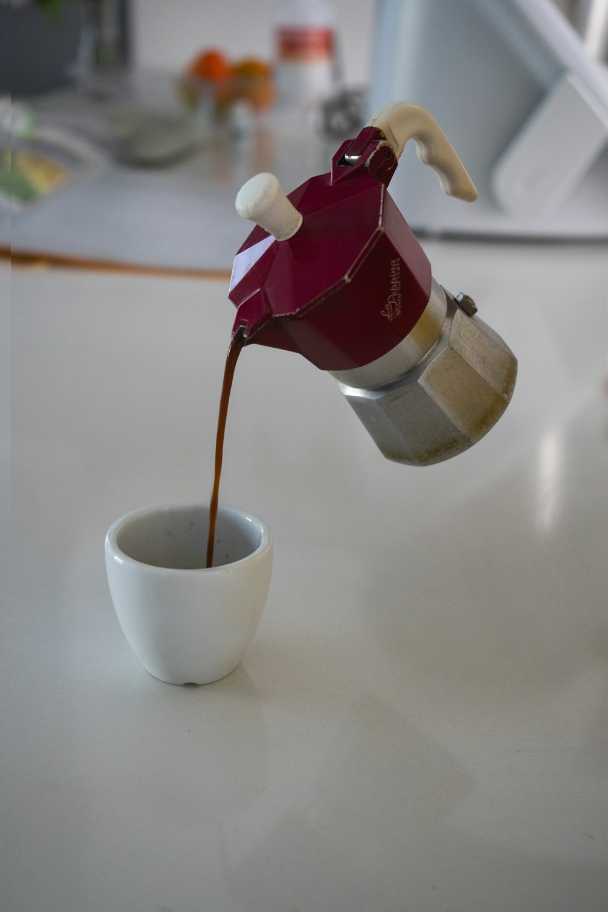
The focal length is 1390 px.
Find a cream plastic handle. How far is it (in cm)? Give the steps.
Position in the image: (425, 145)
Edges: (385, 106), (476, 199)
Span in the image = sqrt((476 - 385)**2 + (199 - 106)**2) = 130 px
Actual span ~ 5.2 cm
Distance from the camera = focal length * actual span / span in the image = 1390 * 5.2 / 130 = 55.6 cm
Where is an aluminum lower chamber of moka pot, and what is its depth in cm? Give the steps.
Position in the image: (434, 383)
Edges: (376, 441), (489, 328)
Span in the image = sqrt((489 - 376)**2 + (441 - 328)**2) = 160 px
Actual span ~ 6.4 cm
Distance from the camera = focal length * actual span / span in the image = 1390 * 6.4 / 160 = 55.6 cm
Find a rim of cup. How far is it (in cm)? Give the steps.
Position in the image: (177, 508)
Edges: (106, 537), (270, 534)
Span in the image = sqrt((270 - 106)**2 + (537 - 534)**2) = 164 px
Actual span ~ 6.4 cm
Distance from the camera = focal length * actual span / span in the image = 1390 * 6.4 / 164 = 54.2 cm
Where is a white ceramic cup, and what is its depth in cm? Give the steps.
Position in the image: (188, 591)
Edges: (182, 505), (195, 682)
Span in the image = sqrt((195 - 182)**2 + (682 - 505)**2) = 177 px
Actual span ~ 6.6 cm
Distance from the camera = focal length * actual span / span in the image = 1390 * 6.6 / 177 = 51.8 cm
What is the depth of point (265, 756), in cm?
49.7
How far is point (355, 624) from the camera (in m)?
0.580
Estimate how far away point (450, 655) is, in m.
0.562
